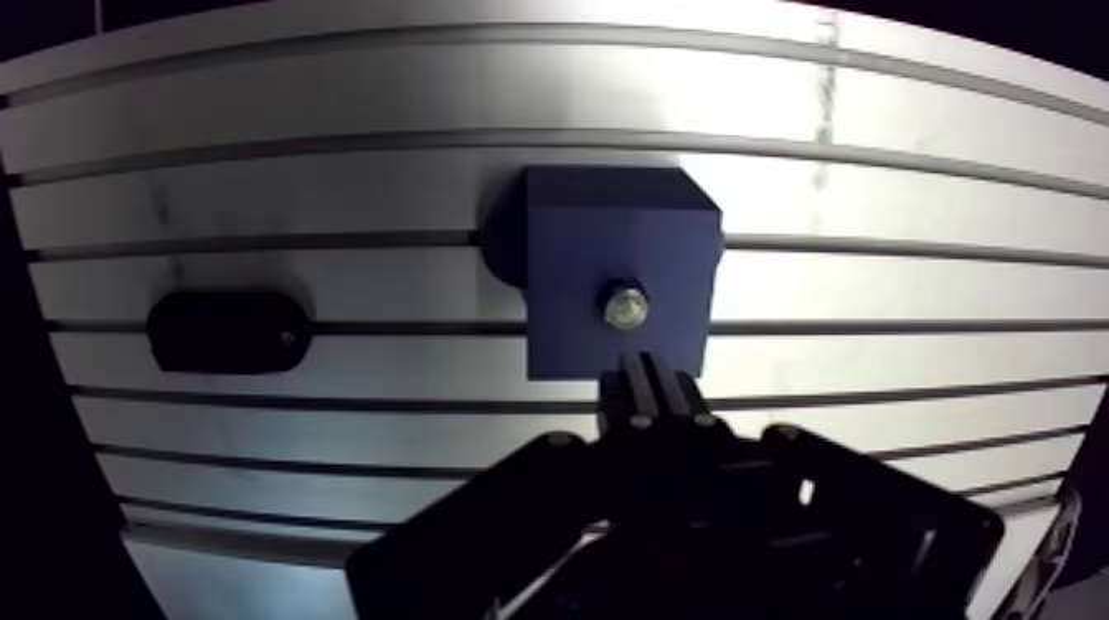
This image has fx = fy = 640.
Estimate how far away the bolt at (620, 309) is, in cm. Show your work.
Actual size ≈ 1.7 cm
Edge pixels: (604, 309), (647, 309)
Apparent size = 647 − 604 = 43 px
Depth = focal length × actual size / apparent size = 640 × 1.7 / 43 = 25.3 cm
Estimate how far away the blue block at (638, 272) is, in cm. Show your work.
Actual size ≈ 7.3 cm
Edge pixels: (527, 272), (713, 272)
Apparent size = 713 − 527 = 186 px
Depth = focal length × actual size / apparent size = 640 × 7.3 / 186 = 25.1 cm
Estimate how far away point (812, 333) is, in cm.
33.6
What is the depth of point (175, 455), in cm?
37.9
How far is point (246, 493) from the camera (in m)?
0.389
